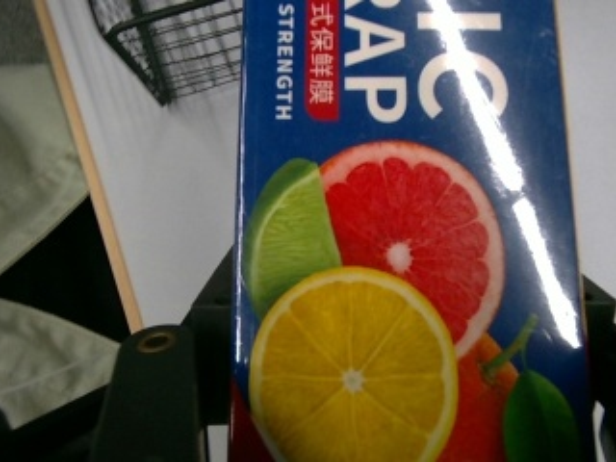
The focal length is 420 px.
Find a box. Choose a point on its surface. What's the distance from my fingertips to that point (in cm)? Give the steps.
Where the fingertips would meet: at (378, 255), depth ~ 11.2 cm
Box: at (410, 355), depth ~ 5.9 cm
Ahead = object depth - fingertip depth = 5.9 - 11.2 = -5.3 cm
Right of the fingertips ~ 0.0 cm
Down from the fingertips ~ 1.1 cm
Distance = sqrt(ahead**2 + right**2 + down**2) = sqrt((-5.3)**2 + 0.0**2 + 1.1**2) = 5.4 cm
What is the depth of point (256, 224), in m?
0.062
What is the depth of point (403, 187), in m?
0.063
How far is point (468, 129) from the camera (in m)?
0.064
